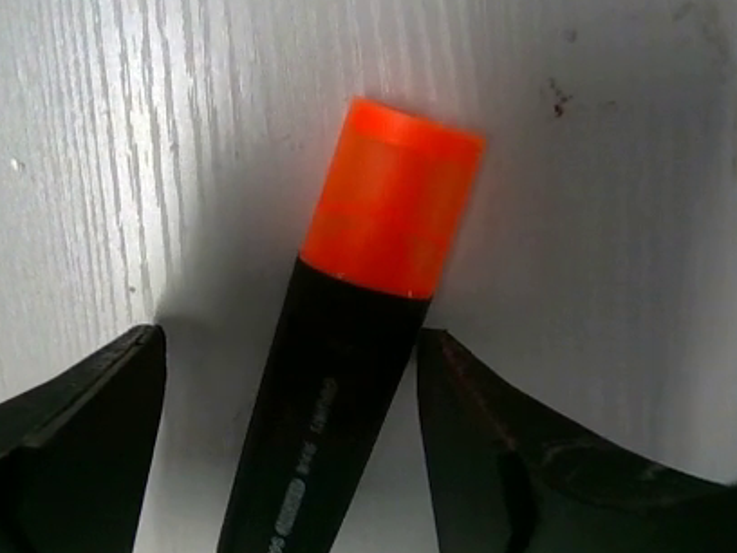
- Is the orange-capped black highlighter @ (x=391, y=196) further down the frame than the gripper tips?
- No.
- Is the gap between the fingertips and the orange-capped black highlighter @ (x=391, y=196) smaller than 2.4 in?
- Yes.
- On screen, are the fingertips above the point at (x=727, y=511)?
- Yes.
